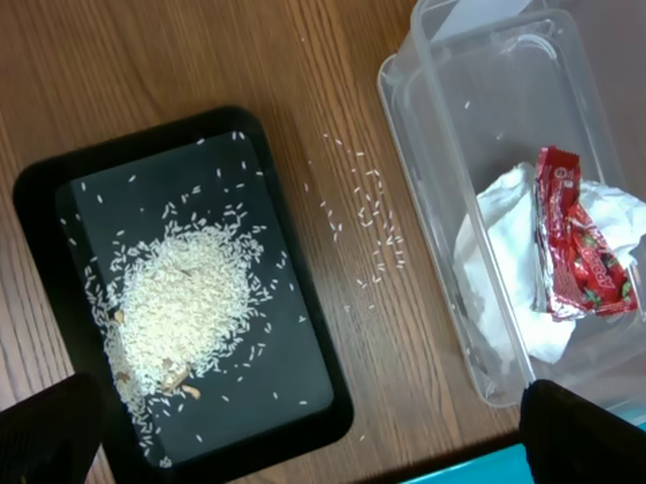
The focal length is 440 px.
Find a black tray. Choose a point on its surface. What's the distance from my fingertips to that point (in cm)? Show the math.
Where the fingertips would meet: pixel (311, 398), depth: about 9.5 cm
Black tray: pixel (46, 188), depth: about 33.6 cm
Ahead = object depth - fingertip depth = 33.6 - 9.5 = 24.1 cm
Right of the fingertips: about -20.7 cm
Down from the fingertips: about -7.6 cm
Distance = sqrt(ahead^2 + right^2 + down^2) = sqrt(24.1^2 + (-20.7)^2 + (-7.6)^2) = 32.7 cm
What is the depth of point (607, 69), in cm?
36.6
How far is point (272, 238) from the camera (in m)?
0.366
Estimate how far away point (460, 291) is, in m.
0.374
